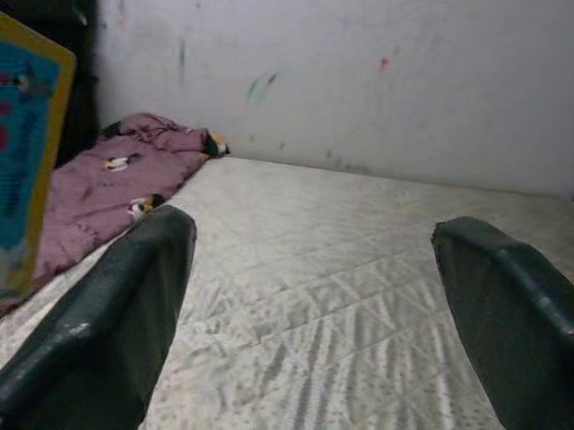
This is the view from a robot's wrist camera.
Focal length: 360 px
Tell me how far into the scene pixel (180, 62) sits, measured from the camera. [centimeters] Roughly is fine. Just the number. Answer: 135
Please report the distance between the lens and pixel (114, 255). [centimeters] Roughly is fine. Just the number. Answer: 7
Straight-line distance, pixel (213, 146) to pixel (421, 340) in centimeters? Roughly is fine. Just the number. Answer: 102
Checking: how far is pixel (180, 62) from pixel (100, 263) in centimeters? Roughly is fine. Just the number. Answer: 145
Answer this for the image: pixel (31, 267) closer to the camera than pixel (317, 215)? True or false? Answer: true
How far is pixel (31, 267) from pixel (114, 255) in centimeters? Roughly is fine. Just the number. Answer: 22
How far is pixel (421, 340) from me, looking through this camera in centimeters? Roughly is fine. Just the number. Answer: 64
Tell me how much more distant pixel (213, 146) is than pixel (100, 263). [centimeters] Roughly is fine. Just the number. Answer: 131
